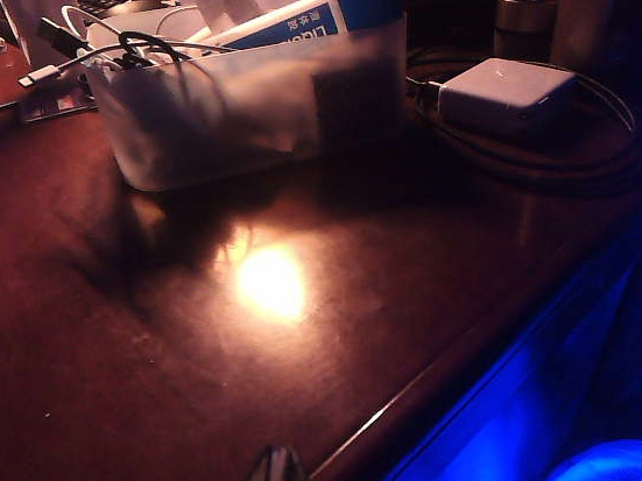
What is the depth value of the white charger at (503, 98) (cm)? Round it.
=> Around 39 cm.
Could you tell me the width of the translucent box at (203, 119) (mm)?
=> Around 83 mm, I'd say.
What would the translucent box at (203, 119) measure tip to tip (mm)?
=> That's around 211 mm.
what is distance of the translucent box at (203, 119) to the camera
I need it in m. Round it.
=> It's about 0.35 m away.
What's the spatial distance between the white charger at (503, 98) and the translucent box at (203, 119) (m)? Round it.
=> I'd say 0.22 m.
